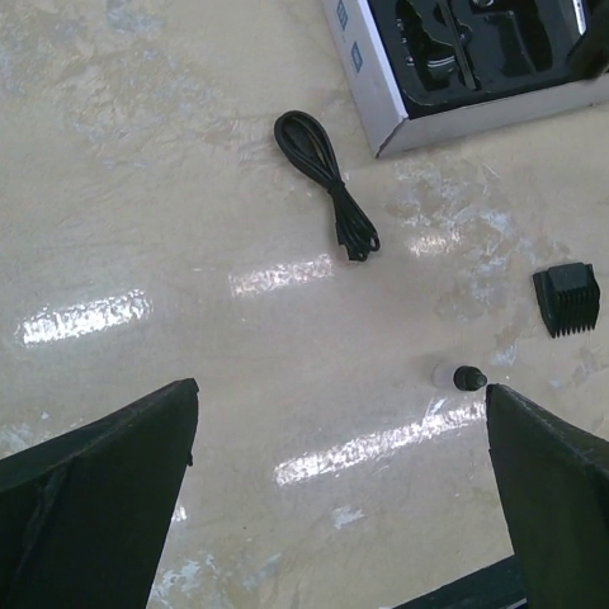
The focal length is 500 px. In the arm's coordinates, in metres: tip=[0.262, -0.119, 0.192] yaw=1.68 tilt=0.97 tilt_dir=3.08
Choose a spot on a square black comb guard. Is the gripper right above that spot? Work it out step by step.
Square black comb guard: pixel (567, 301)
Spot straight below the gripper: (283, 375)
Offset right in the picture ≈ 0.209 m
Offset up in the picture ≈ 0.056 m
Picture right, in the arm's axes = (cos(yaw), sin(yaw)) = (cos(1.68), sin(1.68)) = (-0.109, 0.994)
Picture up, in the arm's axes = (-sin(yaw), cos(yaw)) = (-0.994, -0.109)
Move = offset right × picture right + offset up × picture up = 0.209 × (-0.109, 0.994) + 0.056 × (-0.994, -0.109) = (-0.078, 0.202) m
Target = tip + move = (0.262, -0.119) + (-0.078, 0.202) = (0.184, 0.083) m
Distance to move = √((-0.078)² + 0.202²) = 0.217 m
Lined up (within 0.02 m)? 0.217 ≥ 0.02, so no
